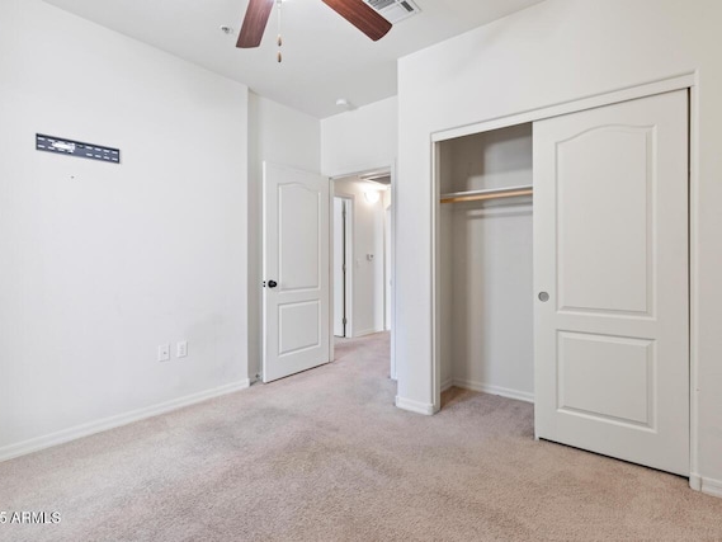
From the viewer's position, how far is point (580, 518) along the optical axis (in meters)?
1.68

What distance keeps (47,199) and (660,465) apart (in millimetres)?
3956

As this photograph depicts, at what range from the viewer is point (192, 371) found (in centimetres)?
327

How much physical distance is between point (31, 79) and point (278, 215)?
1959 mm

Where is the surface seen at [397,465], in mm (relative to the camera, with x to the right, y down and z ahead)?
(214, 1108, 2173)

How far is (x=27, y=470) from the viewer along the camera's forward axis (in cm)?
224

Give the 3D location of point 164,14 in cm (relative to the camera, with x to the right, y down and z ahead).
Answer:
(-128, -168, 256)

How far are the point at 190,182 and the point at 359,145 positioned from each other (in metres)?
1.76

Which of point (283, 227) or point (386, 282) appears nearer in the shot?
point (283, 227)

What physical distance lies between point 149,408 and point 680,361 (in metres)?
3.52

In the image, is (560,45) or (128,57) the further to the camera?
(128,57)

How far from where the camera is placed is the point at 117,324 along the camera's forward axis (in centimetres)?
283

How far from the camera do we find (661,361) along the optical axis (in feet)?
6.54

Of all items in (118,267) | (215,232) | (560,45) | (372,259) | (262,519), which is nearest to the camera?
(262,519)

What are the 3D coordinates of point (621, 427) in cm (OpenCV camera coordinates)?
(150, 90, 213)

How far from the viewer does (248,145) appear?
12.3ft

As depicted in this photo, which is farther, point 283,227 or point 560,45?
point 283,227

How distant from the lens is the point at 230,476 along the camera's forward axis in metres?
2.11

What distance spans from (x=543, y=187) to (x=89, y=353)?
10.6 ft

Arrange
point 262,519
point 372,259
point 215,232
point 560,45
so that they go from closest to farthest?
point 262,519, point 560,45, point 215,232, point 372,259

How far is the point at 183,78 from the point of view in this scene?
10.5 feet

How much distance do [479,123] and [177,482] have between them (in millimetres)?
2864

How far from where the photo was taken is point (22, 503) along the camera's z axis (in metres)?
1.93
